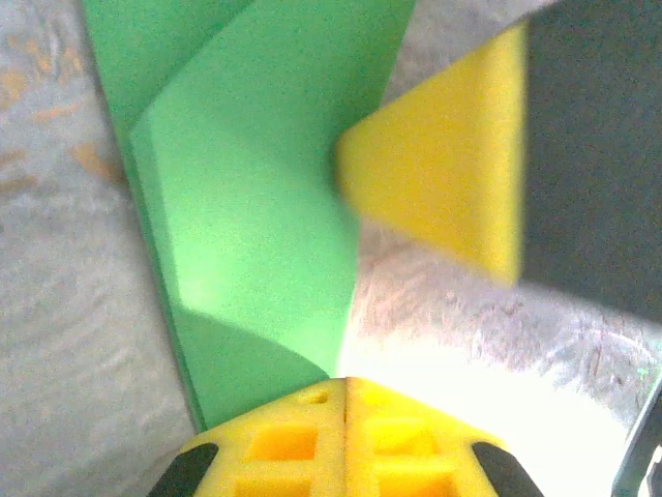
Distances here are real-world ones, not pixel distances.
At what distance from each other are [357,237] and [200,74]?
0.155 feet

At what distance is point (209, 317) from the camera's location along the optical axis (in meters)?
0.07

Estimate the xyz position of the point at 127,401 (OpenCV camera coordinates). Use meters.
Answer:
(-0.035, 0.025, 0.067)

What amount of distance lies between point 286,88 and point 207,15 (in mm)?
18

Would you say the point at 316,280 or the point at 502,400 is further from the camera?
the point at 502,400

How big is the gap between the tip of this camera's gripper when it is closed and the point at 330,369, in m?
0.008

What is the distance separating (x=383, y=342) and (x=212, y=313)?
48mm

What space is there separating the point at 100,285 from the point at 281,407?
0.124ft

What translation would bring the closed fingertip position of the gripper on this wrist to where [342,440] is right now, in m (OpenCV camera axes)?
(0.000, -0.005, -0.029)

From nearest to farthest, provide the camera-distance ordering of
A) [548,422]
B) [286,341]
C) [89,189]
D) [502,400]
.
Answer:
[89,189]
[286,341]
[502,400]
[548,422]

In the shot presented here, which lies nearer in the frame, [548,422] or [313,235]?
[313,235]

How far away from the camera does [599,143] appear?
53 millimetres

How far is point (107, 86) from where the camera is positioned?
60mm

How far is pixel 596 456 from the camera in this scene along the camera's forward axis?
21.0 centimetres

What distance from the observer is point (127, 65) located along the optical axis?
6.1 centimetres

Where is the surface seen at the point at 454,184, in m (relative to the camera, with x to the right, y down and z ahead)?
(0.018, -0.010, 0.063)

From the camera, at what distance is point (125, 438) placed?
0.07m

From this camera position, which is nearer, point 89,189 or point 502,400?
point 89,189

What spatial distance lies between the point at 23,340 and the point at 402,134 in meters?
0.07

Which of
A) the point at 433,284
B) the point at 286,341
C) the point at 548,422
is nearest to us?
the point at 286,341

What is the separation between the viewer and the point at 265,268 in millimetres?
78

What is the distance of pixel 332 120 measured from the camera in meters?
0.09

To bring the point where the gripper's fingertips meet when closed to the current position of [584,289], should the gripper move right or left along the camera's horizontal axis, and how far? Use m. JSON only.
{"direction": "right", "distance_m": 0.034}

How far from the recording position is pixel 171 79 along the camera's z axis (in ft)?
0.21

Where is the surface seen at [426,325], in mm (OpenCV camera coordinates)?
(25, 21, 114)

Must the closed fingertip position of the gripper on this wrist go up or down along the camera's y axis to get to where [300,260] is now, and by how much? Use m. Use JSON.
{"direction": "up", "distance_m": 0.033}
